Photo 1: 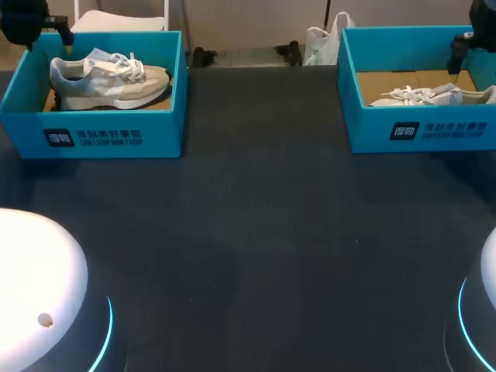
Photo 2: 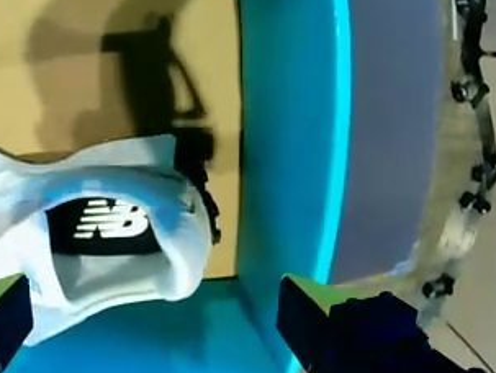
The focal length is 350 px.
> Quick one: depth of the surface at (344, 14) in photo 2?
13.1 centimetres
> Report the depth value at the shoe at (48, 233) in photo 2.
15.9 centimetres
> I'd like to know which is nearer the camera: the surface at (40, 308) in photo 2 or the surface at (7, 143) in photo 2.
the surface at (40, 308) in photo 2
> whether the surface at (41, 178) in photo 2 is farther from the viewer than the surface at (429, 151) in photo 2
no
